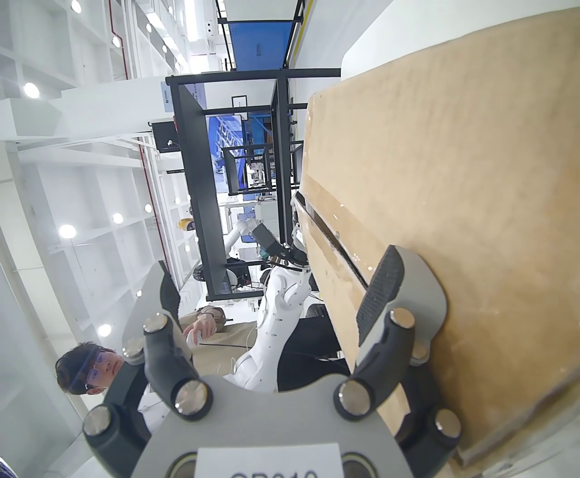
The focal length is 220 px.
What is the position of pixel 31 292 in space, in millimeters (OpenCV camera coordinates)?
(-3437, 724, 2898)

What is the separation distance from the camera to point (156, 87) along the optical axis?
3.44 meters

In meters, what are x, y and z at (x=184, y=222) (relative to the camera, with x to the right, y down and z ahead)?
(-0.441, -0.072, 1.011)

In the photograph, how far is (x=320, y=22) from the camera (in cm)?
211.8

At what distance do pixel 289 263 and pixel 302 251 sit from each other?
0.04m

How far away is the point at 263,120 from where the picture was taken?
3.56 metres

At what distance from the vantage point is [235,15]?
2539 mm

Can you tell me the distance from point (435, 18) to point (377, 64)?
0.504ft

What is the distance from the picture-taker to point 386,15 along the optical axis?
32.7 centimetres

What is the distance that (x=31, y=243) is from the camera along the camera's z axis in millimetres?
2805

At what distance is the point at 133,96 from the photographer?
346.4 centimetres

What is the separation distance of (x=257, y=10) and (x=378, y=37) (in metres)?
3.23

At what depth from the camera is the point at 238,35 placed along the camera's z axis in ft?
9.41

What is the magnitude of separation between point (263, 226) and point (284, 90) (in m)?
0.53

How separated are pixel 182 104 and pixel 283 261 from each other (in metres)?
0.64

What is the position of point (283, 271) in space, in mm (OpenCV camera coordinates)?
(6, 77, 512)

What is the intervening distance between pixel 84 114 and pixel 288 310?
16.340 feet

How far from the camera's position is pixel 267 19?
262.1 centimetres
